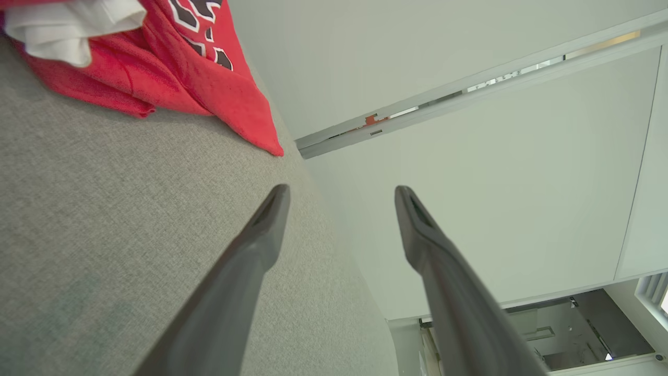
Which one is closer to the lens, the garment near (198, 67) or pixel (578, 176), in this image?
The garment near (198, 67)

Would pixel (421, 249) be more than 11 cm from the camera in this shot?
No

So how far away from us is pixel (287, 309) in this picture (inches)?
10.8 in

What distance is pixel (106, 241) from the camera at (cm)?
14.1 cm

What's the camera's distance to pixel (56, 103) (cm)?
13.4 cm

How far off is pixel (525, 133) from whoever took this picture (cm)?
72.3 cm

